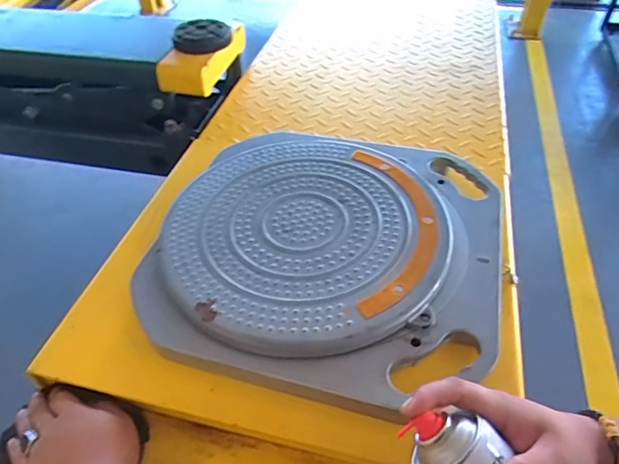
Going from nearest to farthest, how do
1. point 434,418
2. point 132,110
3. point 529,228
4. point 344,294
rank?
1. point 434,418
2. point 344,294
3. point 132,110
4. point 529,228

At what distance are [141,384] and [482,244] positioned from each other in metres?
0.401

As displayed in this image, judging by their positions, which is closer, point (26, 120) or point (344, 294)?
point (344, 294)

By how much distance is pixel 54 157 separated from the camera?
39.98 inches

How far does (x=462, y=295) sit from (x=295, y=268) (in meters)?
0.175

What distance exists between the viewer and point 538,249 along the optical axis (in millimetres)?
1994

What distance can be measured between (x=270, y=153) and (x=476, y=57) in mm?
532

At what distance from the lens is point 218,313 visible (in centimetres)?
46.9

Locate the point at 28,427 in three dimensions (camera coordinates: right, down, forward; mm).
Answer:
(-283, 196, 467)

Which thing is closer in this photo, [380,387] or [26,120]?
[380,387]

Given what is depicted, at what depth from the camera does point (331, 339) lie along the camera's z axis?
1.459 feet

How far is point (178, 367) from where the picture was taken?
0.481m

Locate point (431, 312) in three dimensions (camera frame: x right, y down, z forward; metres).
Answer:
(0.122, 0.081, 0.477)

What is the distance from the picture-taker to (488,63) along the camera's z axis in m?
0.925

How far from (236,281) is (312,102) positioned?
45.2cm

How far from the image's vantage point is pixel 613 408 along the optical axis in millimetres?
1743

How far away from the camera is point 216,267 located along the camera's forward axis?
512mm

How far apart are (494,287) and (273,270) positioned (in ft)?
0.765

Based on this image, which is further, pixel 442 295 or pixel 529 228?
pixel 529 228

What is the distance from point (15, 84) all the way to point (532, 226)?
1.913m

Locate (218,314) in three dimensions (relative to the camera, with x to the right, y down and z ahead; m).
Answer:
(-0.091, 0.083, 0.468)

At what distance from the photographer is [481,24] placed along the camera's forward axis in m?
1.041

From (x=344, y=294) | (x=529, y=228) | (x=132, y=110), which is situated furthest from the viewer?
(x=529, y=228)
